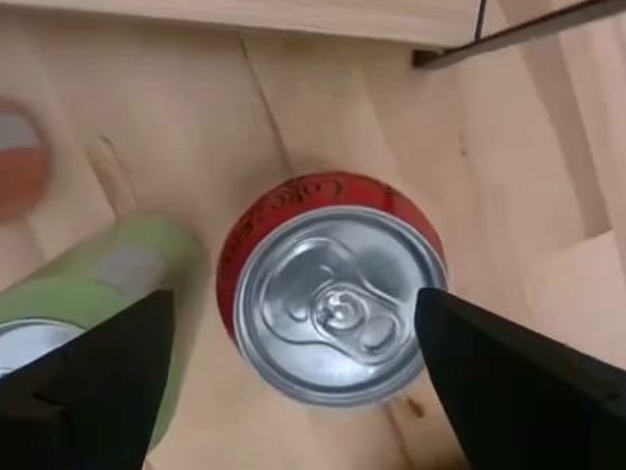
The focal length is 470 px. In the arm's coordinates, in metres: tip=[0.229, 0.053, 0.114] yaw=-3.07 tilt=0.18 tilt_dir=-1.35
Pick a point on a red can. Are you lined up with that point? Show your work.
Red can: pixel (335, 298)
Where the gripper would land: (297, 287)
Offset right in the image ≈ 0.010 m
Offset up in the image ≈ -0.003 m
Image right, in the arm's axes = (cos(yaw), sin(yaw)) = (cos(-3.07), sin(-3.07)) = (-0.997, -0.072)
Image up, in the arm's axes = (-sin(yaw), cos(yaw)) = (0.072, -0.997)
Move = offset right * image right + offset up * image up = 0.010 * (-0.997, -0.072) + (-0.003) * (0.072, -0.997) = (-0.010, 0.002) m
Goal = tip + move = (0.229, 0.053) + (-0.010, 0.002) = (0.219, 0.055) m
Distance to move = sqrt((-0.010)^2 + 0.002^2) = 0.010 m
Lined up (within 0.02 m)? 0.010 < 0.02, so yes
